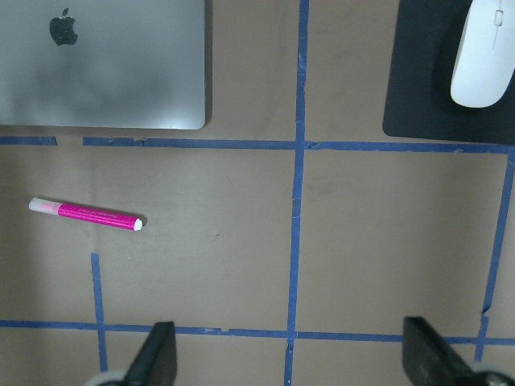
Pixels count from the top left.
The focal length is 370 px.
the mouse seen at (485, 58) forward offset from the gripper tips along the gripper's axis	23.2 centimeters.
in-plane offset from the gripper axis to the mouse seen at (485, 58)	21.7 centimeters right; 17.5 centimeters up.
